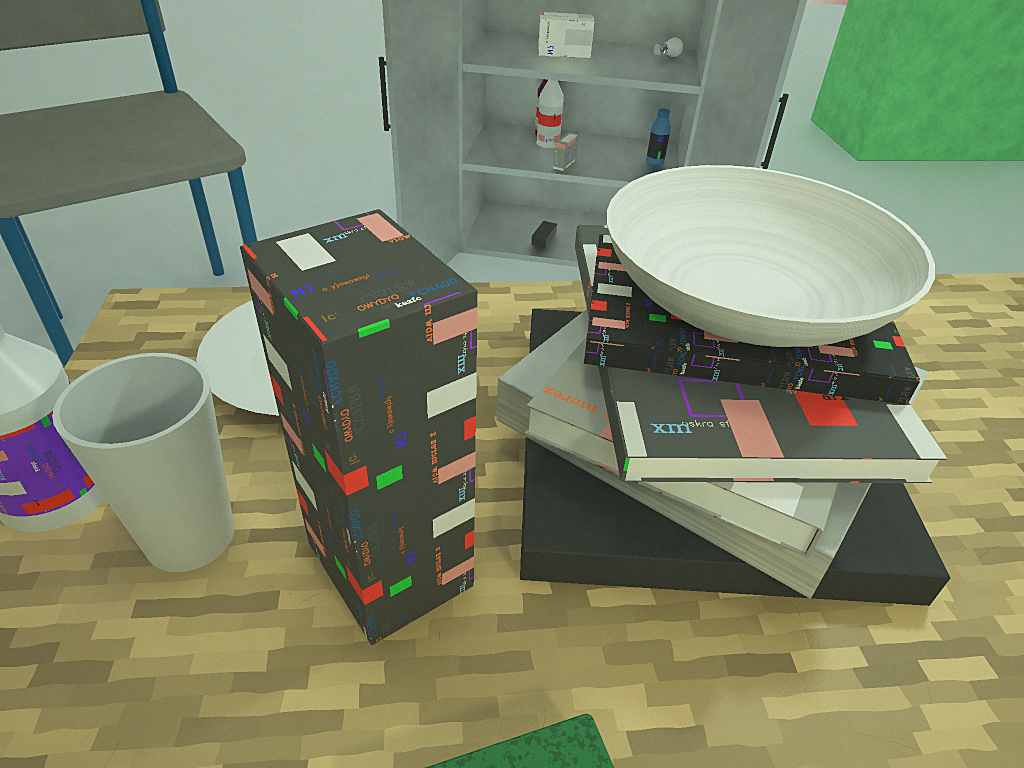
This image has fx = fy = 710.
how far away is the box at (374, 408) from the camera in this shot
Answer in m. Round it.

0.28 meters

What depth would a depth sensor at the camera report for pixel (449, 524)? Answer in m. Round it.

0.36 meters

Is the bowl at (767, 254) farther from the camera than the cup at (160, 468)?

yes

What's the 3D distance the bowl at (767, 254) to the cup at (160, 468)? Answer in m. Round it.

0.37 meters

